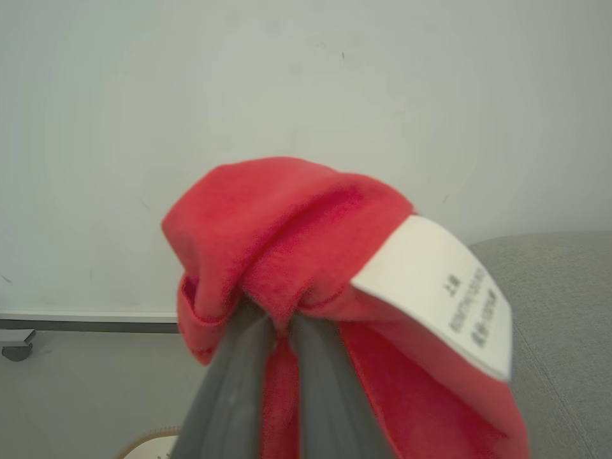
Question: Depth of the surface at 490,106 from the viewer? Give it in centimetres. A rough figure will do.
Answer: 48

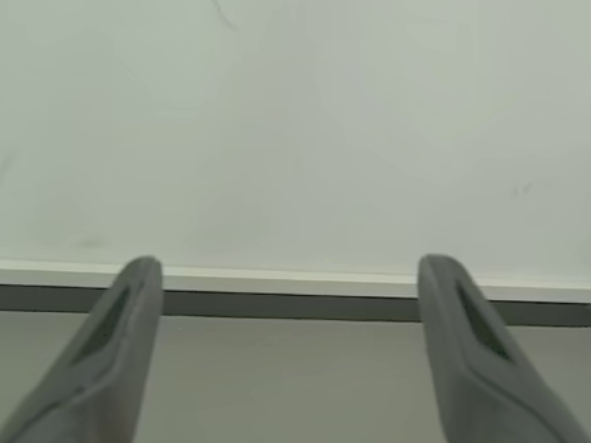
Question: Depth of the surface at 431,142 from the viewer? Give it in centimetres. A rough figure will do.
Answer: 67

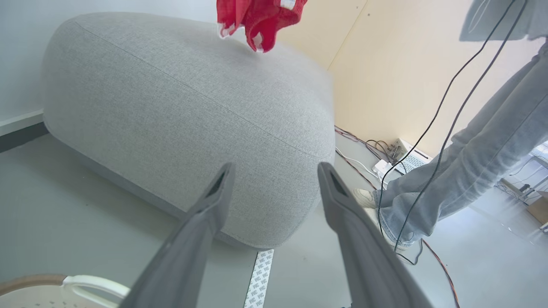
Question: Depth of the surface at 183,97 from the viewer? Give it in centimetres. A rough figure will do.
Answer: 31

